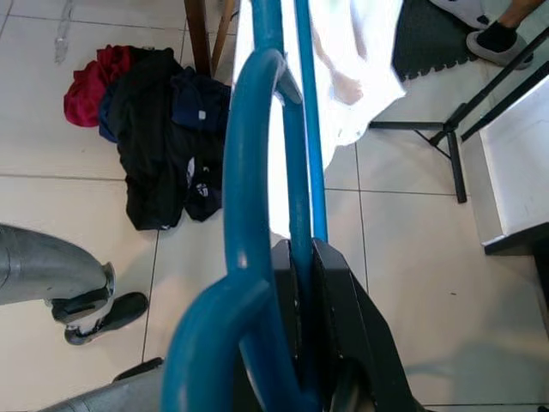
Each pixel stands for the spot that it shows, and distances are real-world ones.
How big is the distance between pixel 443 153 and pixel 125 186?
3.132 feet

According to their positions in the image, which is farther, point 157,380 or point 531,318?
point 531,318

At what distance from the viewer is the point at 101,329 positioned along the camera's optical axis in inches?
30.88

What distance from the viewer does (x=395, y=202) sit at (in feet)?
3.28

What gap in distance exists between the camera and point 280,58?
7.7 cm

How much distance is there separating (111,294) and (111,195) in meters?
0.43

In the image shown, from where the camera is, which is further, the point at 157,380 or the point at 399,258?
the point at 399,258

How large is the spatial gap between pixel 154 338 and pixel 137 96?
58.8 centimetres

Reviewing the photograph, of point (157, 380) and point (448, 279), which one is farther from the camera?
point (448, 279)

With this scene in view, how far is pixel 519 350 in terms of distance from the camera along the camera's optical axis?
2.846ft

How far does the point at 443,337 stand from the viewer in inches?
34.20

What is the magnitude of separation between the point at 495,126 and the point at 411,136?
0.23 metres

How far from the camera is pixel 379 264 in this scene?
0.92 m

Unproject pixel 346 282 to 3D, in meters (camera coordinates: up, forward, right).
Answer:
(-0.018, 0.077, 0.016)

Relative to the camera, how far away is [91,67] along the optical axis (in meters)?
0.96

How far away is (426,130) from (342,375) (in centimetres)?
118.0

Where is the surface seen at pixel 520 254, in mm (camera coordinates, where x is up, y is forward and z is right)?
(-152, 964, 689)

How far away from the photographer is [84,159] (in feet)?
3.13

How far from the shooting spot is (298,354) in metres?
0.06

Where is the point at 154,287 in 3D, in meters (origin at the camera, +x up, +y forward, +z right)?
(-0.217, 0.862, -0.297)
